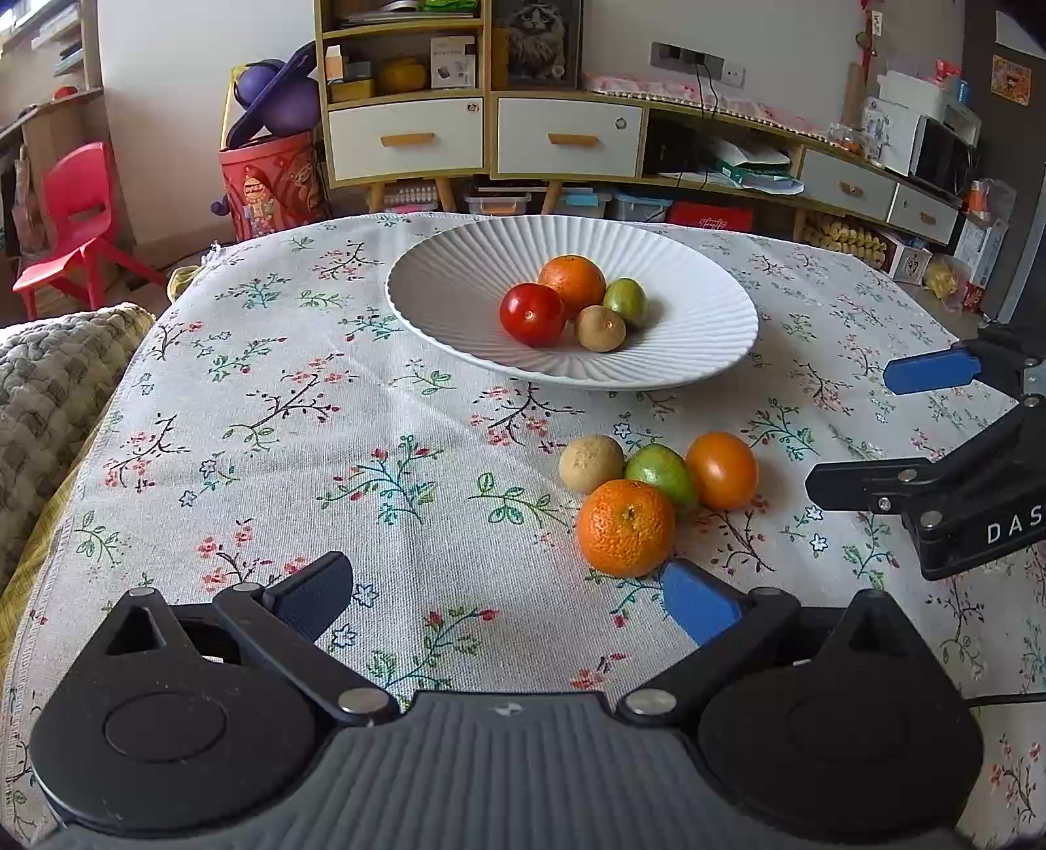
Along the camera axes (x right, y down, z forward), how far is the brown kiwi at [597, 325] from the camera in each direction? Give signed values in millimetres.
48, -66, 255

